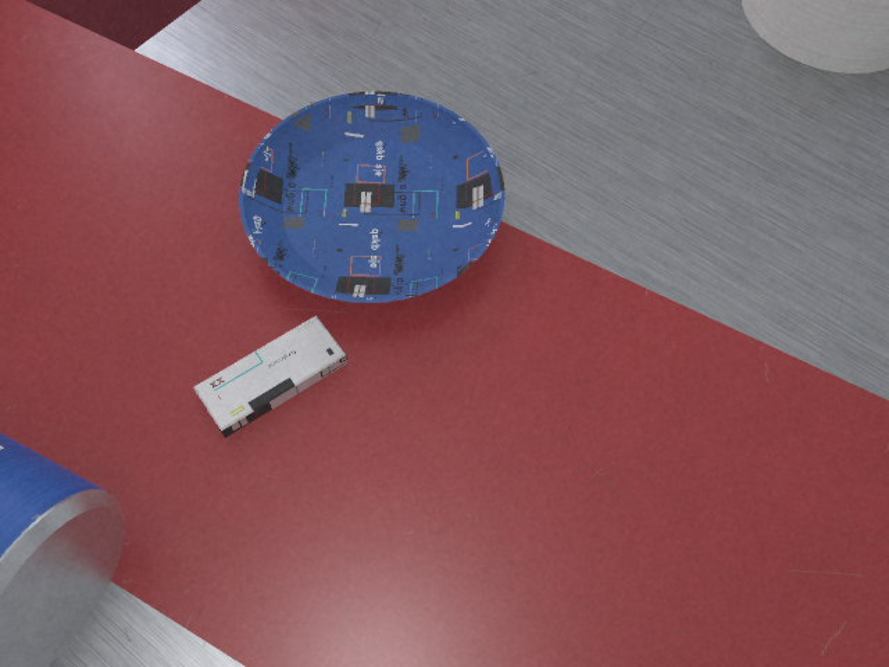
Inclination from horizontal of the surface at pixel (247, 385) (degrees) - 0°
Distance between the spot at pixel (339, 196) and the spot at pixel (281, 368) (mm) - 94 mm
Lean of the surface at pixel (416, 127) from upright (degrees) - 52°
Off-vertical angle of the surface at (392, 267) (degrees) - 90°
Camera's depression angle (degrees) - 61°
